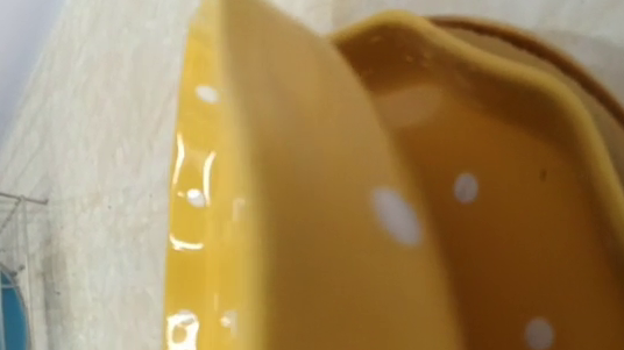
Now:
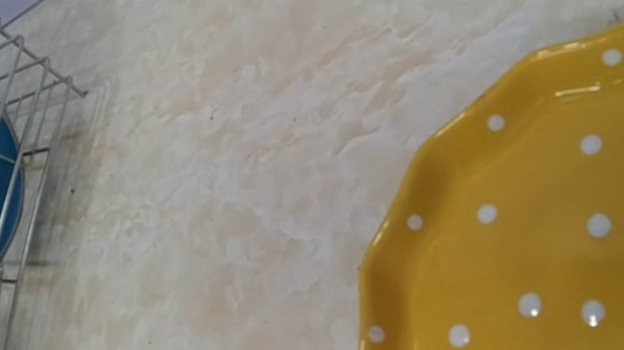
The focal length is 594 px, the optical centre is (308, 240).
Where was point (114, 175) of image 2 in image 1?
[74, 273]
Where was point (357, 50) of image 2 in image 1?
[172, 111]
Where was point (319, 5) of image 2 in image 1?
[145, 71]
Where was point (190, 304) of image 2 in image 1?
out of view
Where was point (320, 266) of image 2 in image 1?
hidden
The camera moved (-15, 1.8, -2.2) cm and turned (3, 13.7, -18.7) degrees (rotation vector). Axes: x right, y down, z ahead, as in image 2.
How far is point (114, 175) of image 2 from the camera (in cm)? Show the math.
Same point in image 1: (74, 273)
Lens distortion: too large to triangulate
Depth ≈ 42.3 cm
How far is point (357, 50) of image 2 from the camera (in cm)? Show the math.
Same point in image 1: (172, 111)
Lens distortion: small
Corrected for the turn = (172, 111) rotated by (-3, -13.7, 18.7) degrees = (65, 71)
Shift in x = 65 - 357 = -292 px
Pixels from centre = 65 - 308 = -243 px
Depth = (focal length × move right - pixels from centre × move ahead) / shift = (594 × (-15) - (-243) × (-2.2)) / (-292) = (-8910 - 534.6) / (-292) = -9444.6 / (-292) = 32.3 cm
